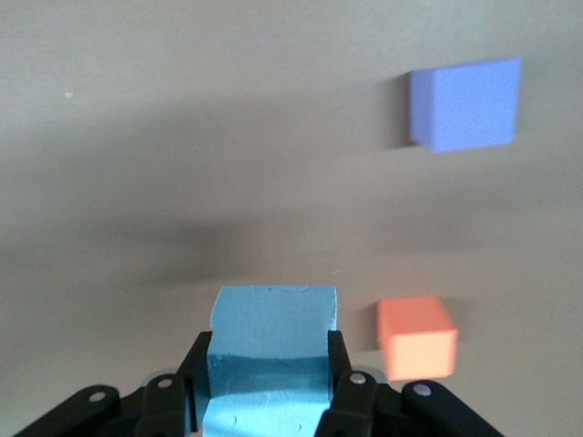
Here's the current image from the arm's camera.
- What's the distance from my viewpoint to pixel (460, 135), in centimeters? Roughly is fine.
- 27 centimeters
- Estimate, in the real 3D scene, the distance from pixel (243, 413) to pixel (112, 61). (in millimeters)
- 307 millimeters
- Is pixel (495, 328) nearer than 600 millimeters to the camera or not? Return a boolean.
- true
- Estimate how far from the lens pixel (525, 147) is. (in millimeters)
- 328 millimeters
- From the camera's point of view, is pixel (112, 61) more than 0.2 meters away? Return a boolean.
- true
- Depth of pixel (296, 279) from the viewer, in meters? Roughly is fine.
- 0.39 meters
